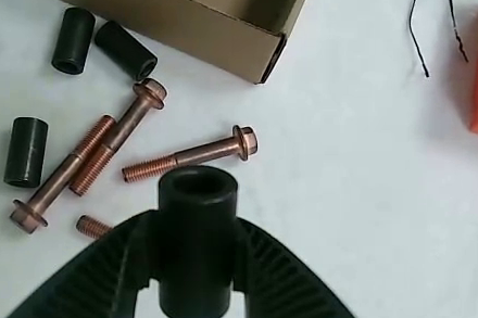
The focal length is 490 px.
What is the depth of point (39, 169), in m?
0.25
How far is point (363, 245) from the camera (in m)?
0.27
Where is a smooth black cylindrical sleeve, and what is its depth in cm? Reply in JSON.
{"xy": [28, 137], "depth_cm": 25.2}
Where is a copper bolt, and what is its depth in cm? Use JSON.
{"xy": [25, 216], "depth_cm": 23.8}
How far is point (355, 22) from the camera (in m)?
0.31
